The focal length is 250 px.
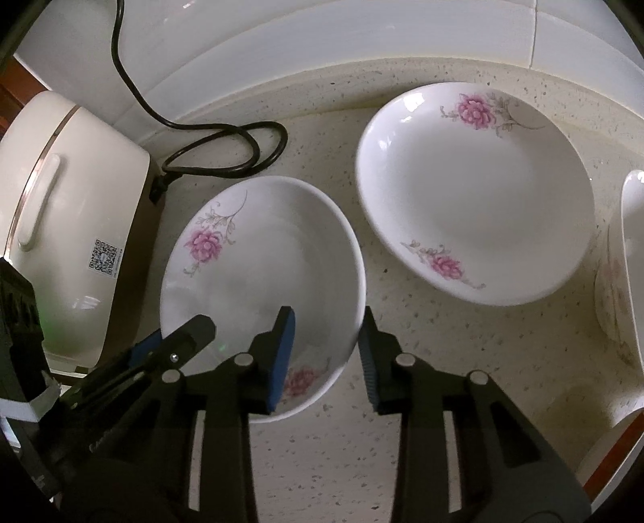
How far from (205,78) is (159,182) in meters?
0.101

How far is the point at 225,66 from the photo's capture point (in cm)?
14.0

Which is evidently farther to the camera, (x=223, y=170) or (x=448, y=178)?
(x=223, y=170)

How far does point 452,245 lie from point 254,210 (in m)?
0.115

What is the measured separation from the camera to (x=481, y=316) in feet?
0.311

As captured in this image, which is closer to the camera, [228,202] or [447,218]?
[447,218]

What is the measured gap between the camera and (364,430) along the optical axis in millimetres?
94

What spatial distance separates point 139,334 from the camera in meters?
0.178

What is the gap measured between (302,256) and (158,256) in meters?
0.159

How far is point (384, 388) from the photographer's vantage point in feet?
0.221

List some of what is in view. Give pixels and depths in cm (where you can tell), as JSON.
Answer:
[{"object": "counter", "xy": [442, 362], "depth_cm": 9.4}, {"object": "rice cooker", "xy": [68, 225]}, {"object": "bowl", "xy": [620, 290]}]

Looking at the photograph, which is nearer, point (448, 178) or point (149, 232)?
point (448, 178)

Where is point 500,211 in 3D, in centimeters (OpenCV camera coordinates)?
(9.2, -2.3, 10.4)

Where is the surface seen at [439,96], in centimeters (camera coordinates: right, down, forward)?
(7.3, -10.1, 12.1)

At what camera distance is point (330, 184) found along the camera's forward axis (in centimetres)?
15.2

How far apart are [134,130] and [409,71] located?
30.0cm

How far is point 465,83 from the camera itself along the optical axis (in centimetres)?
11.0

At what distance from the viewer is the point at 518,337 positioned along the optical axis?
84mm
